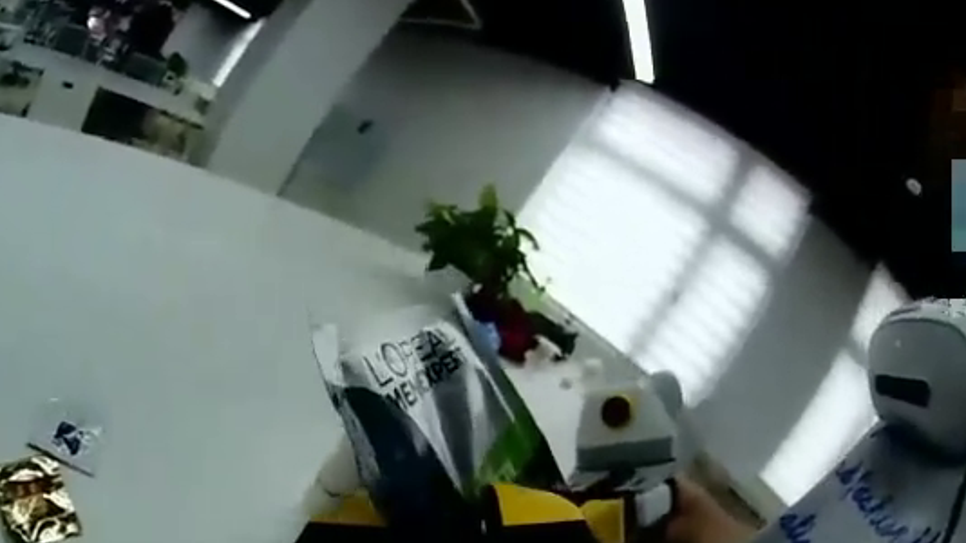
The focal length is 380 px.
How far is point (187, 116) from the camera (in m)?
1.68
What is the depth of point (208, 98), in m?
3.47
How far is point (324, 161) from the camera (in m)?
3.07
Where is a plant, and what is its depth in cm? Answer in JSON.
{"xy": [480, 239], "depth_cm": 108.6}
